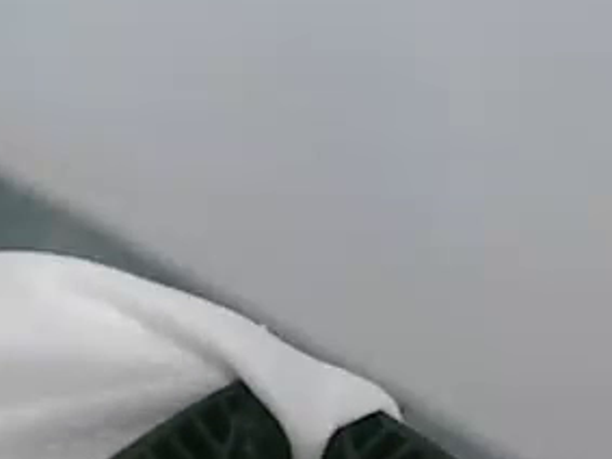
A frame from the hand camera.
pixel column 574, row 156 range from camera: 0.46 m
camera depth of pixel column 360, row 213: 0.52 m
measured depth of pixel column 163, row 130: 0.51 m
